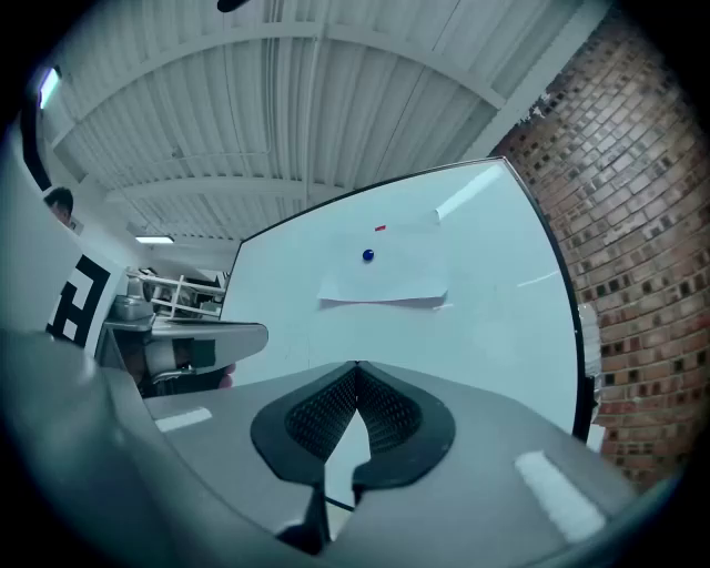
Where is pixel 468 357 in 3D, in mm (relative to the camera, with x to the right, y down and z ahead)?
(181, 123, 229)

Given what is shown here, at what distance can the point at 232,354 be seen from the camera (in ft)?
0.316

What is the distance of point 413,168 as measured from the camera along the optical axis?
1461 mm

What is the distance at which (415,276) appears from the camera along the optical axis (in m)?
0.317

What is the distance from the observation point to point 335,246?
0.449 m

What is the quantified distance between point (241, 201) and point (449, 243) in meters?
2.619

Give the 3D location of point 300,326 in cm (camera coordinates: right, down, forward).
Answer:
(-14.5, 11.4, 41.0)

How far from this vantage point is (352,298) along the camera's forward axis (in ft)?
1.209

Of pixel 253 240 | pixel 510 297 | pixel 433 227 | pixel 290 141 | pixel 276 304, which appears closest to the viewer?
pixel 510 297

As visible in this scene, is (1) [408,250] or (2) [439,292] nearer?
(2) [439,292]

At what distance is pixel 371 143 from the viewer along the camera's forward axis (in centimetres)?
127.0

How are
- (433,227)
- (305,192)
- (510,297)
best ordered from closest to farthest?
(510,297), (433,227), (305,192)

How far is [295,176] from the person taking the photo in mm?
1629

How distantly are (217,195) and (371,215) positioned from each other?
256.5cm

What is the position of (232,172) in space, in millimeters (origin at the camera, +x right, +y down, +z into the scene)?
(-1462, -1292, 1496)

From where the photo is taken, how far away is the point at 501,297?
232mm

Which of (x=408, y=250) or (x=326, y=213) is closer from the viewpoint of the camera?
(x=408, y=250)

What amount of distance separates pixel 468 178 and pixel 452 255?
0.759 feet

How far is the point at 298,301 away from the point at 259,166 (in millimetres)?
1899

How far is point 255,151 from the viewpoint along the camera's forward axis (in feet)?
4.203

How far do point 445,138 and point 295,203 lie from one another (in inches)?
70.92

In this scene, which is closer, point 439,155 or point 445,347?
point 445,347

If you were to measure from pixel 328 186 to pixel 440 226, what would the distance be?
177.5cm
